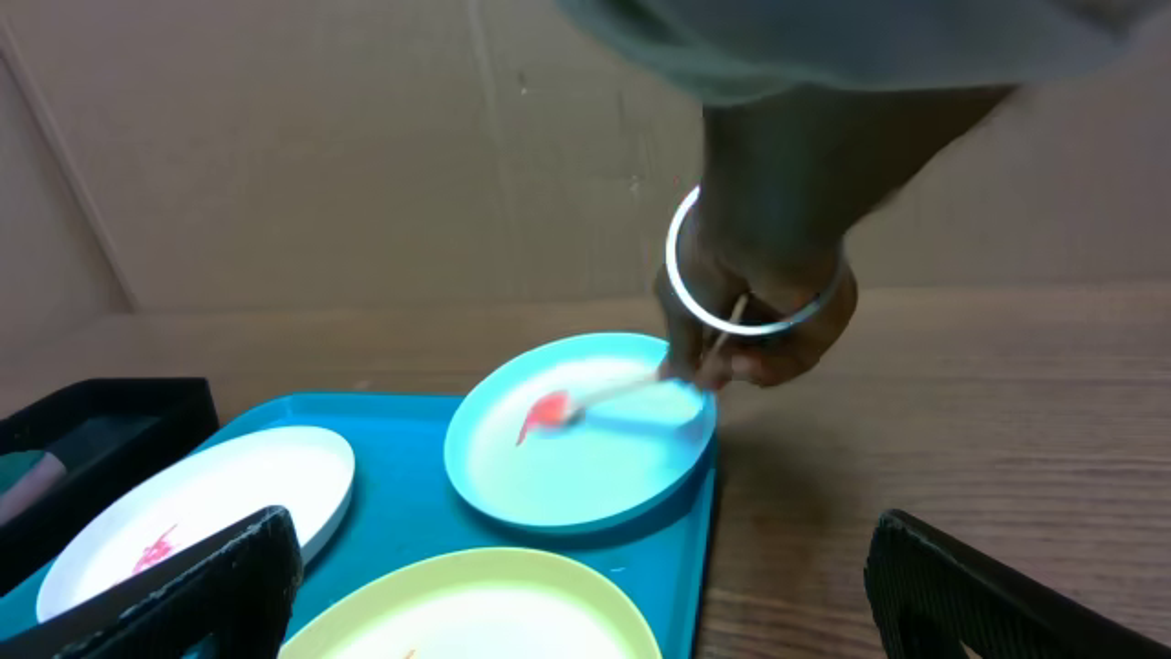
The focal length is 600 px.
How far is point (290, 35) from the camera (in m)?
0.646
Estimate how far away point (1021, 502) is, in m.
0.313
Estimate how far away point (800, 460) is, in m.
0.373
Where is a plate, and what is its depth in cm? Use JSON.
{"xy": [286, 465], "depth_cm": 44.0}
